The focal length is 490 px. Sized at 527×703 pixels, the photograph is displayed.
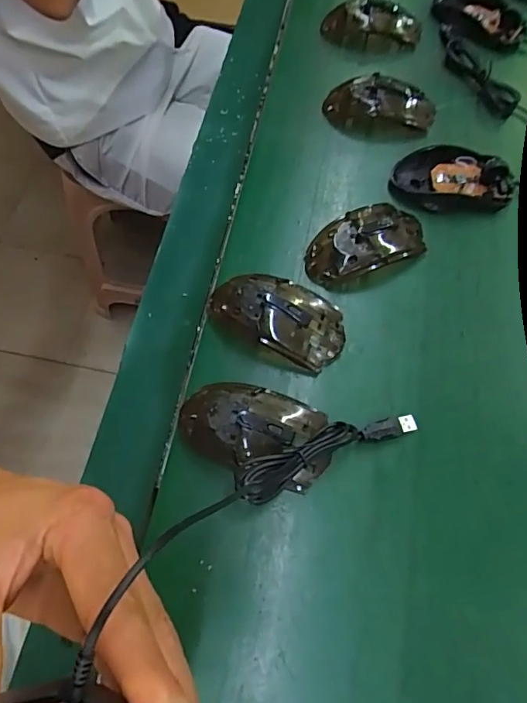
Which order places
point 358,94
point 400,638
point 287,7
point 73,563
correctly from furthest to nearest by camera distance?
point 287,7 → point 358,94 → point 400,638 → point 73,563

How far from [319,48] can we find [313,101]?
93mm

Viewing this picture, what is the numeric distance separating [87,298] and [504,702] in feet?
4.01

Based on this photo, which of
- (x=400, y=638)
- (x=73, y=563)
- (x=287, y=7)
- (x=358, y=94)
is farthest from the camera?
(x=287, y=7)

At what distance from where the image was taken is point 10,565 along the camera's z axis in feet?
0.58

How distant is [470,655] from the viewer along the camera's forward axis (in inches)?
12.41

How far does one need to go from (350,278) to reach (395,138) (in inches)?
7.24

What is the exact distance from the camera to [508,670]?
314mm

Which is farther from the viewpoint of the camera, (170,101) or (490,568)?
(170,101)

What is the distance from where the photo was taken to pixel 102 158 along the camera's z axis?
776 mm

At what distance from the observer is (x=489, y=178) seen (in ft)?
1.51

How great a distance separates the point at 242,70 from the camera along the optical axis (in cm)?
52.3

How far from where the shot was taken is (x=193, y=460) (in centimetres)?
35.2

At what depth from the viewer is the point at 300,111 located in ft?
1.66

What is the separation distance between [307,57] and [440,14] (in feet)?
0.57

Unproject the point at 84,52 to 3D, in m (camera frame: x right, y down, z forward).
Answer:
(-0.252, -0.421, 0.690)

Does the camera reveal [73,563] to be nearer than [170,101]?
Yes

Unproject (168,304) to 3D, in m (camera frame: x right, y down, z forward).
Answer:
(-0.077, -0.038, 0.397)

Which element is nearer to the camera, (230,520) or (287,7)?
(230,520)

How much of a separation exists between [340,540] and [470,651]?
0.11 m

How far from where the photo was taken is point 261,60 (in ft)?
1.74

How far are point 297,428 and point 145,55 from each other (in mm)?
651

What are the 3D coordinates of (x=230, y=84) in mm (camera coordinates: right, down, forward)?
(-34, -279, 512)
